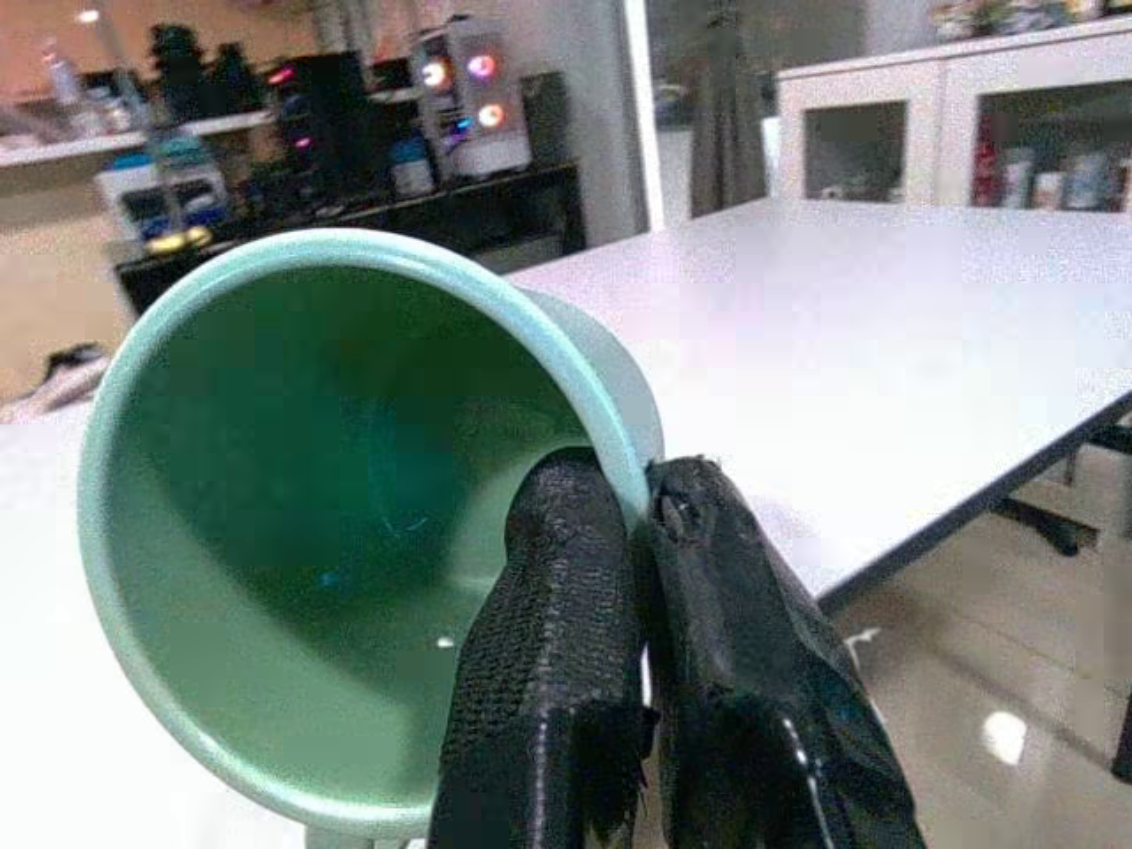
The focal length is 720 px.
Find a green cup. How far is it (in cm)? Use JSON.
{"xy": [324, 420], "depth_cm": 14.1}
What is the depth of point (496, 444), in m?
0.150
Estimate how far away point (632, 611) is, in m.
0.066
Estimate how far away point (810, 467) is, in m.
0.393
